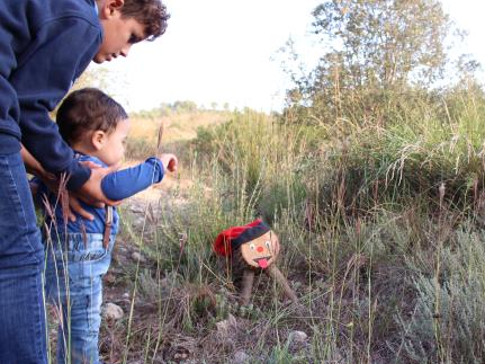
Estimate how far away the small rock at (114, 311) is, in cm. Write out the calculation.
Endpoints: (102, 311), (124, 311)
Physical size ≈ 11.8 cm
Apparent size = 124 - 102 = 22 px
Focal length ≈ 520 px
Distance = focal length × physical size / apparent size = 520 × 11.8 / 22 = 278.9 cm
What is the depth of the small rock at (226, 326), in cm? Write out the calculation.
Endpoints: (217, 331), (236, 319)
Physical size ≈ 11.5 cm
Apparent size = √((236 - 217)² + (331 - 319)²) = 22 px
Distance = focal length × physical size / apparent size = 520 × 11.5 / 22 = 271.8 cm
